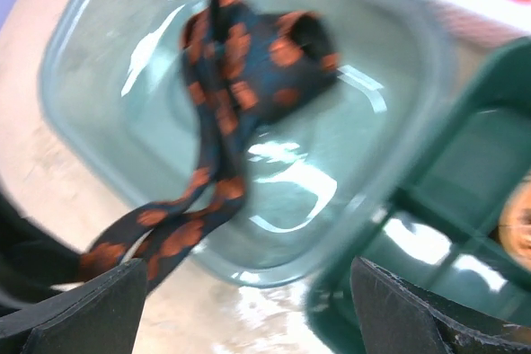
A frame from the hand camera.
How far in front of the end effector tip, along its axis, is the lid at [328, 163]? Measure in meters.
0.170 metres
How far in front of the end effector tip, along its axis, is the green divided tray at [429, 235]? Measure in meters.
0.096 metres
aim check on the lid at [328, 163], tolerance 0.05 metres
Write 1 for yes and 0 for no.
0
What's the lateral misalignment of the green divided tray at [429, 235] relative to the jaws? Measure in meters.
0.150 metres to the right
